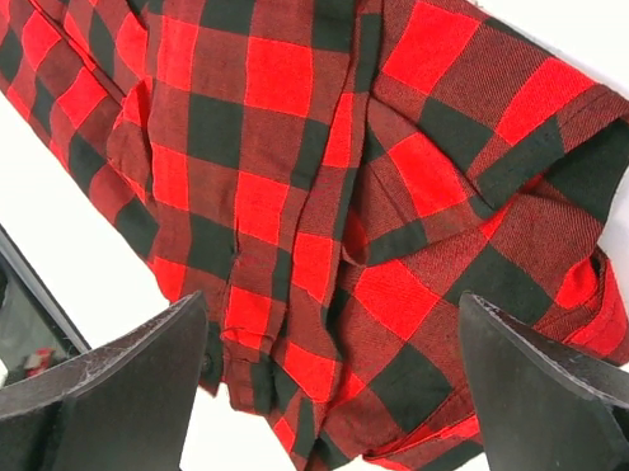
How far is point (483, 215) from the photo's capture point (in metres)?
0.216

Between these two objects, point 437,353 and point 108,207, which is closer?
point 437,353

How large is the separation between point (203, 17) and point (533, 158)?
20.3cm

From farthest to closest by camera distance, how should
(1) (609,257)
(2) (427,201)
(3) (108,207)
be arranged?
(3) (108,207) > (2) (427,201) > (1) (609,257)

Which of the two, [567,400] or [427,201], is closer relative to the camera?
[567,400]

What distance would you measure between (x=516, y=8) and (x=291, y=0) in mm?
110

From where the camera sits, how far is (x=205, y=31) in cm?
29.1

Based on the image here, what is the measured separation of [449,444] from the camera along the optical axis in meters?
0.245

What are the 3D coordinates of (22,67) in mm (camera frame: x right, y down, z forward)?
(-253, -145, 441)

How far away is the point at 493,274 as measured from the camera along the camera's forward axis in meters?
0.222

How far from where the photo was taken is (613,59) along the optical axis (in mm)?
198

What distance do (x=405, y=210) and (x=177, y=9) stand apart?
0.616 ft

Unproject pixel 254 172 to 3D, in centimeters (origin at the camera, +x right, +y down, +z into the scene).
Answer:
(-3.5, -3.7, 29.3)

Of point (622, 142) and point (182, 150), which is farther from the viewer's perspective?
point (182, 150)

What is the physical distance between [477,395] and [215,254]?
22.5cm

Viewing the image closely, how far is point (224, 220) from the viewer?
0.313m

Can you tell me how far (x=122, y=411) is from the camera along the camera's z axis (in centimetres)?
9.3

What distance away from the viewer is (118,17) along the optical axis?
14.04 inches

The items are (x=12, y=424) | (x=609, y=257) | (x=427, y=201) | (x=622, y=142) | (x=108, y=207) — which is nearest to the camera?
(x=12, y=424)

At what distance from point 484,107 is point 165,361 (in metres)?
0.167

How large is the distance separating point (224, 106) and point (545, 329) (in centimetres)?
21.0

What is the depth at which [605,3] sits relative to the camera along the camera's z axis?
7.73 inches

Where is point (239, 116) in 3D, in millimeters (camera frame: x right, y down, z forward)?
(-43, -69, 292)
